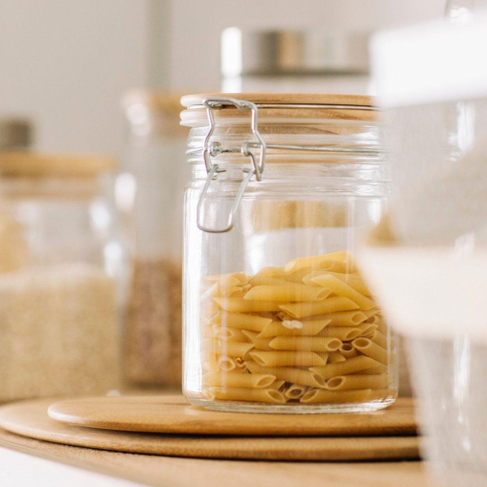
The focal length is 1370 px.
From the image, the width of the dry pasta at 293,334 is estimated at 8.6 centimetres.
Taking its longest dimension, the wooden lid at 283,106 measures about 9.0 centimetres.
The metal clasp at 219,149 is roughly 2.8 centimetres across.
